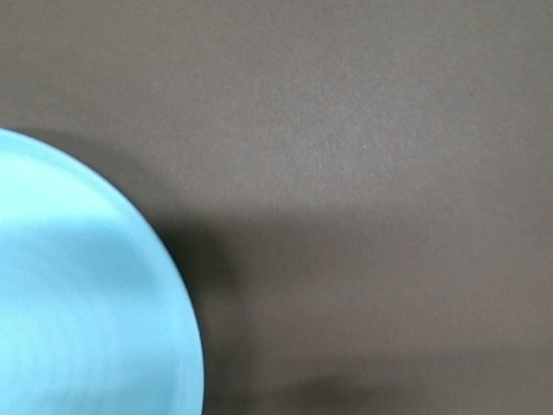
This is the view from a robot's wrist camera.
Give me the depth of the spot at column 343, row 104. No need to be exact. 20 cm.
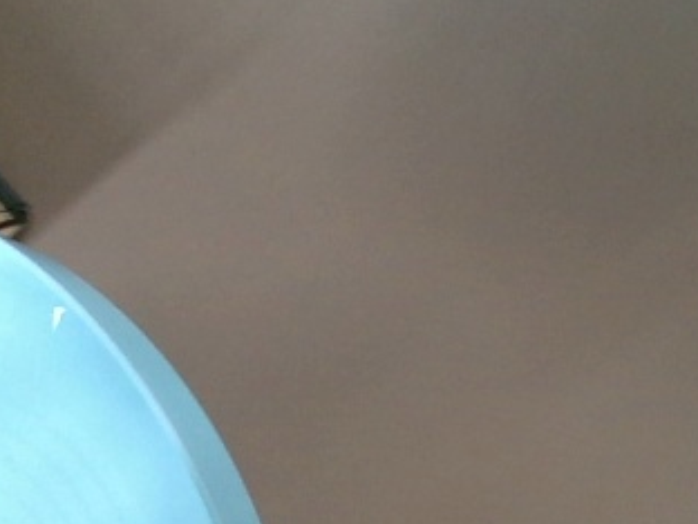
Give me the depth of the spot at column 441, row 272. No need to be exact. 55 cm.
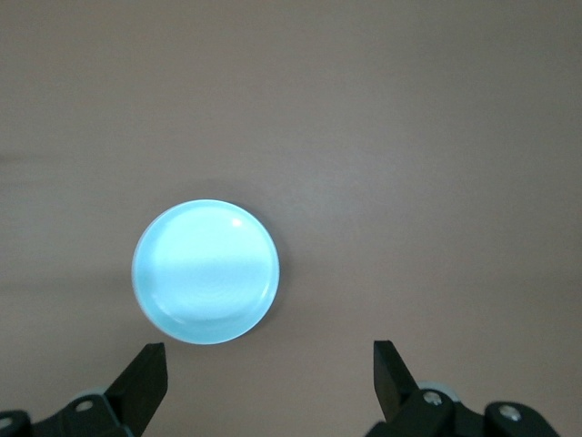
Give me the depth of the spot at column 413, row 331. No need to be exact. 48 cm.
